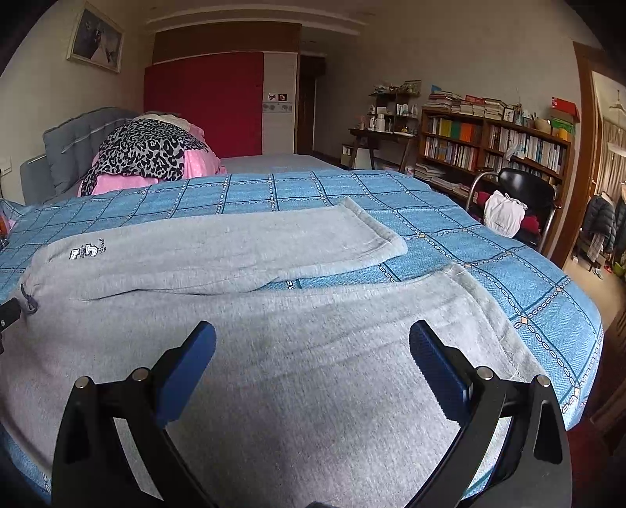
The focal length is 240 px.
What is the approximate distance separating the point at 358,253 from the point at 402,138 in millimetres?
2482

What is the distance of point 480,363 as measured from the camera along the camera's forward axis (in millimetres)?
161

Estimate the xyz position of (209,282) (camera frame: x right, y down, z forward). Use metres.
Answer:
(-0.117, 0.030, 0.260)

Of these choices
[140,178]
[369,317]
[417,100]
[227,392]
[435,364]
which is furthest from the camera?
[417,100]

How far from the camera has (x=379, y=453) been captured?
0.109 meters

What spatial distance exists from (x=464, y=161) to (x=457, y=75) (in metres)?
0.977

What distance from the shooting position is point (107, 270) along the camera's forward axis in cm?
27.5

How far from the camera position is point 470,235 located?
1.350 feet

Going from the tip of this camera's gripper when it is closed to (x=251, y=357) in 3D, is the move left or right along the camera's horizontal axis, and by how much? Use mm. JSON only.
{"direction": "left", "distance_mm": 47}

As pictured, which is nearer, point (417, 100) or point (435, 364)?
point (435, 364)

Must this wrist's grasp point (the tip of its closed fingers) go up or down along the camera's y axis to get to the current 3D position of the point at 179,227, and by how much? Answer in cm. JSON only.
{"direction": "up", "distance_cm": 9.1}

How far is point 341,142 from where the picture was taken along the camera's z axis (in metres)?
4.080

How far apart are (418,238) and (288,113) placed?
384.3 cm

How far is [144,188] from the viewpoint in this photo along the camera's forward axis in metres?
0.580

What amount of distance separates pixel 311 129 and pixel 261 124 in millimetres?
2477

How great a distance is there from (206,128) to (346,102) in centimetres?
246.4

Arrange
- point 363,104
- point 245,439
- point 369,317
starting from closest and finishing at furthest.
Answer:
1. point 245,439
2. point 369,317
3. point 363,104

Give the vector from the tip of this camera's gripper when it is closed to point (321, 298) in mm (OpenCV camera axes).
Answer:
(11, 8, 120)

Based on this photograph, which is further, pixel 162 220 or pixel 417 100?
pixel 417 100

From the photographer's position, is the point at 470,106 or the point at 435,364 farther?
the point at 470,106

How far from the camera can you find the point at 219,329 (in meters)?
0.200

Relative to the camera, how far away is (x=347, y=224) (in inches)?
17.29

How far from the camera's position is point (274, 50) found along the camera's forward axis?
8.845 feet

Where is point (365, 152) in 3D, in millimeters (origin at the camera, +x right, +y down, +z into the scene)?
(829, -1564, 3317)

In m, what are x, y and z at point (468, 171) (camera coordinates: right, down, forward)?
(1.402, -0.752, 1.710)

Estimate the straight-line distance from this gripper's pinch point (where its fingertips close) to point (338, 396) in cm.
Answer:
6.6

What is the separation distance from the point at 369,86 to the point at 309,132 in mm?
2363
